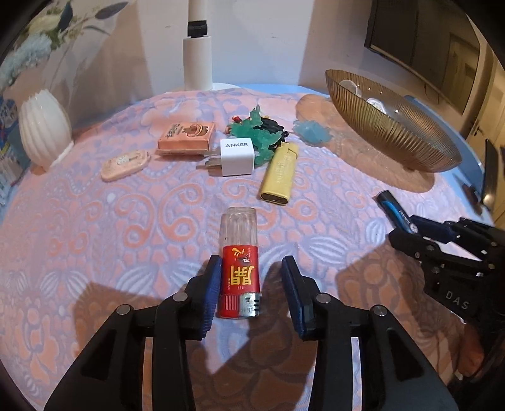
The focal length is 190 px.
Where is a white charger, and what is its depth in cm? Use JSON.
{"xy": [235, 157], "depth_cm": 15.5}
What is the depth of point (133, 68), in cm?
25.1
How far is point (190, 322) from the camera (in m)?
0.07
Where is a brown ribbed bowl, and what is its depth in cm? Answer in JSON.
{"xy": [407, 136], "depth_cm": 14.1}
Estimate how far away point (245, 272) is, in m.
0.11
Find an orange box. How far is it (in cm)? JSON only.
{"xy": [183, 137], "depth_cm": 17.4}
